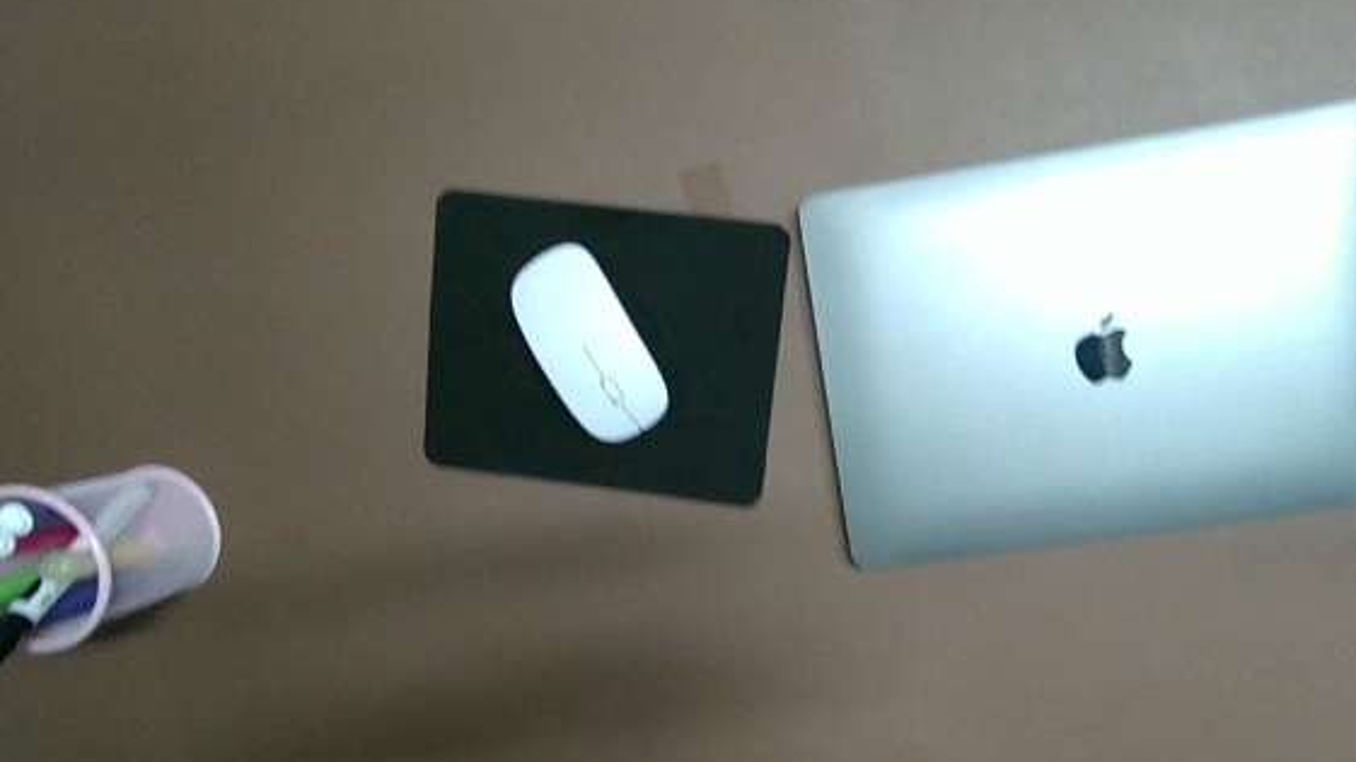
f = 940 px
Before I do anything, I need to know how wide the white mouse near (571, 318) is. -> Looks like 0.054 metres.
